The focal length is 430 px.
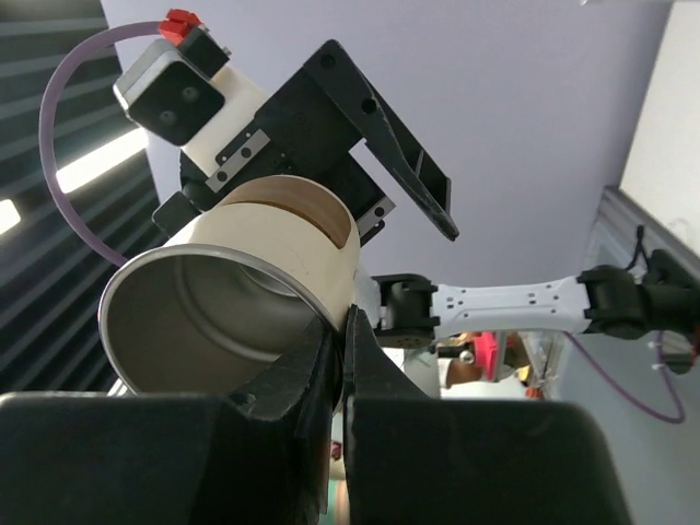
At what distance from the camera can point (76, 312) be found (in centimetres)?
256.0

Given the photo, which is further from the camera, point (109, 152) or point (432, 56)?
point (109, 152)

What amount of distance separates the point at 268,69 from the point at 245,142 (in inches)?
21.56

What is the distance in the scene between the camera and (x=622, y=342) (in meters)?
0.73

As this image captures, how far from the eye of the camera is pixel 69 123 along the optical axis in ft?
8.13

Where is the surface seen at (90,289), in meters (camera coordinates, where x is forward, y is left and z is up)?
(2.657, 1.675, -0.181)

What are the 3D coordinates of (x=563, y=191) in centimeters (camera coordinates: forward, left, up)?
(79.9, -38.4, 12.8)

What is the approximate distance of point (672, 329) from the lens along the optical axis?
0.55m

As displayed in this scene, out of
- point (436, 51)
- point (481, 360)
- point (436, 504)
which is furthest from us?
point (481, 360)

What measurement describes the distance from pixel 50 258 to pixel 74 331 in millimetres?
464

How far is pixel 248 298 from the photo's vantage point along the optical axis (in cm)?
18.0

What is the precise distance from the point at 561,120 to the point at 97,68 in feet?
9.93

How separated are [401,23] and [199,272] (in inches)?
25.34

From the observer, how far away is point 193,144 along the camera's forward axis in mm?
251

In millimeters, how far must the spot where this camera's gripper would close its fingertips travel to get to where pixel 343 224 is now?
35

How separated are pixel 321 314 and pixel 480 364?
1.55 m

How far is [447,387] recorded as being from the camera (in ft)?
5.56

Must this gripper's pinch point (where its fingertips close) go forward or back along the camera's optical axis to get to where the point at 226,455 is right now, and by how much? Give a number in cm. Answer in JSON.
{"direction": "back", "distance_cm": 11.3}

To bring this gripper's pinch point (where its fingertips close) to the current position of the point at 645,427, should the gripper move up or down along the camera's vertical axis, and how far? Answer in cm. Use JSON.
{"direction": "down", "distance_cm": 24.3}

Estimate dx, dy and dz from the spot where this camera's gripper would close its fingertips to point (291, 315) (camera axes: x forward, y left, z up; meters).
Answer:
(0.034, 0.023, -0.005)

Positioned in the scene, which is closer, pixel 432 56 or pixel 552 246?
pixel 432 56

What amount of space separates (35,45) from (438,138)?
2.52 metres

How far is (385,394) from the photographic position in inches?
2.96

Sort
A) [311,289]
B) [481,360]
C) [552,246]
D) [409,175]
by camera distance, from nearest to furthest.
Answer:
1. [311,289]
2. [409,175]
3. [552,246]
4. [481,360]

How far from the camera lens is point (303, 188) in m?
0.16

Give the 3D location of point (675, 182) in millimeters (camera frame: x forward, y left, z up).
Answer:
(601, -448, 111)

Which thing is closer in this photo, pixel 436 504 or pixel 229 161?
pixel 436 504
